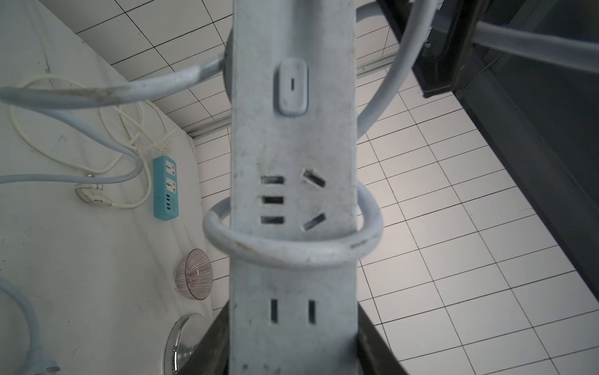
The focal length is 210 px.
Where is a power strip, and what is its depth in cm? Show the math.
Position in the image: (163, 164)
Endpoints: (163, 155), (166, 220)
Size in pixels = √((166 − 163)² + (220 − 155)²) = 65 px
True size ≈ 16.0 cm
Depth = focal length × true size ÷ size in pixels = 210 × 16.0 ÷ 65 = 51.7 cm
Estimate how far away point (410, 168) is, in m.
0.64
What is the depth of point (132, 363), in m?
0.36
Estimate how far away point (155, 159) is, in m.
0.55
